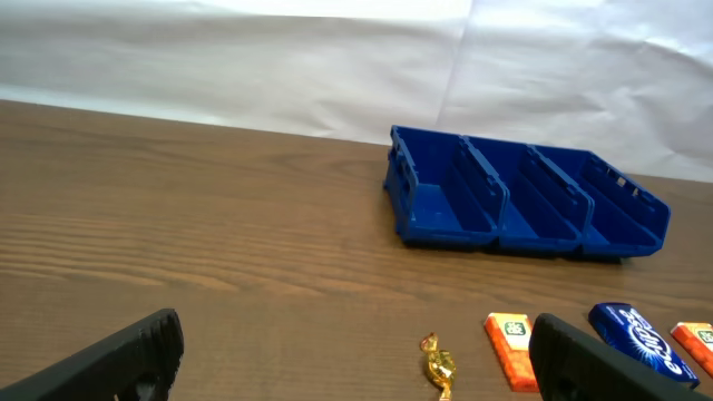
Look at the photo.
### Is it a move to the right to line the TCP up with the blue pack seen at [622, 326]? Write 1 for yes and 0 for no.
1

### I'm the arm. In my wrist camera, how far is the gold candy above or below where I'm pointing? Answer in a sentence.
Measured in the wrist cam image, the gold candy's vertical distance from the end effector's aim line is 6.1 in down.

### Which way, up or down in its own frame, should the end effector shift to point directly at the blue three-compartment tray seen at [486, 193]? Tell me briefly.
The gripper should go down.

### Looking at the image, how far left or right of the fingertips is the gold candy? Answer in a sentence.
For the fingers to line up with the gold candy, the hand should shift 2.5 in right.

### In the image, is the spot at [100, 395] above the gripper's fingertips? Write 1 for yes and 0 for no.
0.

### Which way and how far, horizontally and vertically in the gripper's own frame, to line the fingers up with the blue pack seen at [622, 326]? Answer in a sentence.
It's 9.1 in right and 6.3 in down in the gripper's frame.

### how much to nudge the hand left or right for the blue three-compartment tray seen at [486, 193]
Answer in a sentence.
The side offset from the fingertips to the blue three-compartment tray works out to 5.6 in right.

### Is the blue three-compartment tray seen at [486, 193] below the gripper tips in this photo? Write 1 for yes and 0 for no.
0.

